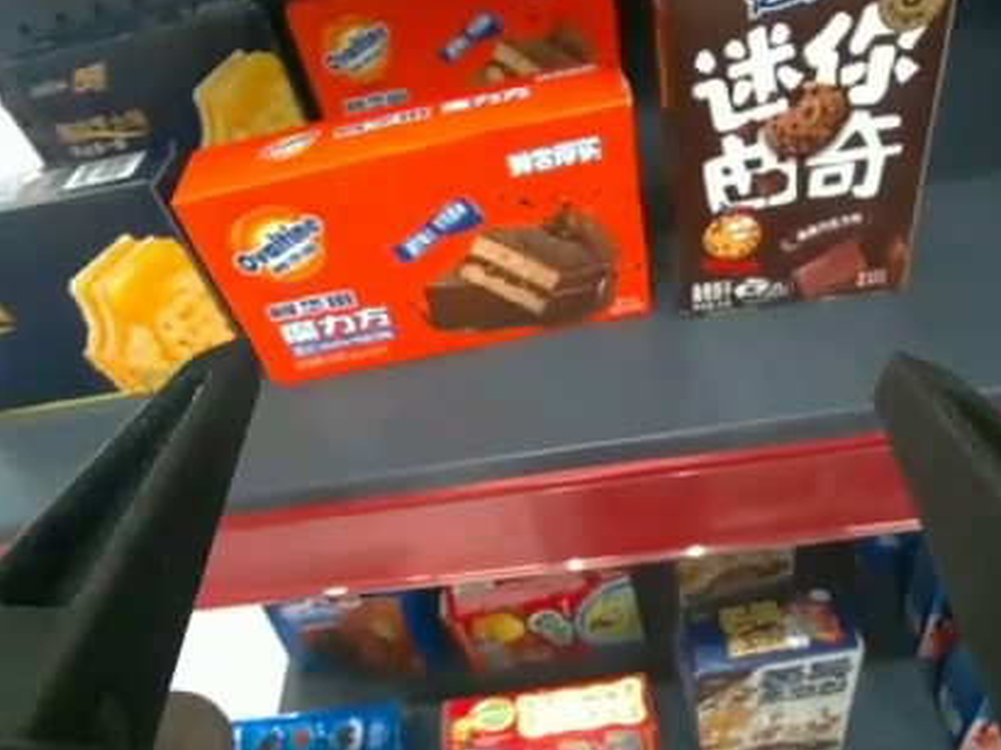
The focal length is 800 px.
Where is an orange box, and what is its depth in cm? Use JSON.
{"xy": [420, 230], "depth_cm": 30.7}
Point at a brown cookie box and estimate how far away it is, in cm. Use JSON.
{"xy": [804, 69], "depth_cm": 26.3}
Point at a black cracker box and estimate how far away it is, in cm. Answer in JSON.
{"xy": [25, 278], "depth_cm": 33.9}
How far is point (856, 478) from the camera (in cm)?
28.8
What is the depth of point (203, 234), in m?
0.306
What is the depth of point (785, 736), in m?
0.565
